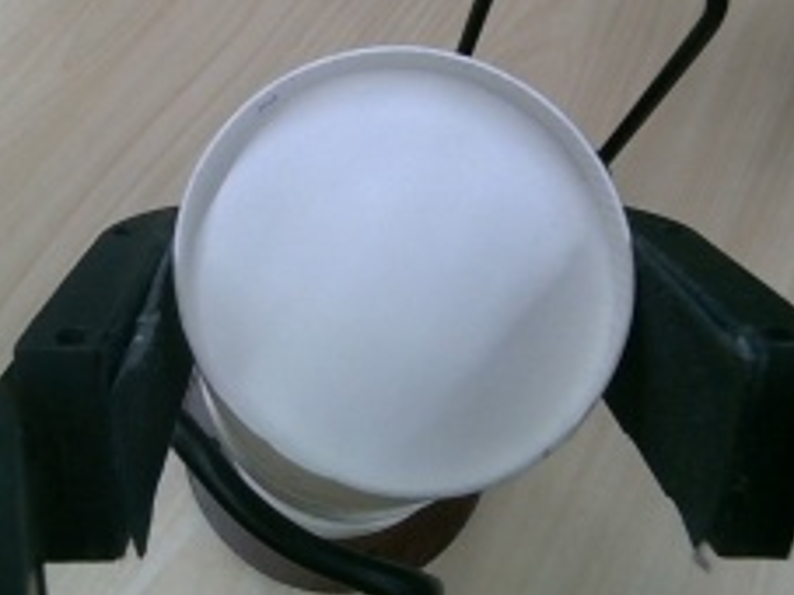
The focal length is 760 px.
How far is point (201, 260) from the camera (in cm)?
8.4
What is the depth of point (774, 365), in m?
0.07
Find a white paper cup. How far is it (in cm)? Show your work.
Pixel: (403, 243)
Edges: (332, 57), (477, 492)
Size in pixels = √((477 − 332)² + (492 − 57)²) = 459 px
Actual size ≈ 5.0 cm
Depth = focal length × actual size / size in pixels = 760 × 5.0 / 459 = 8.3 cm
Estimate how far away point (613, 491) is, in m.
0.27
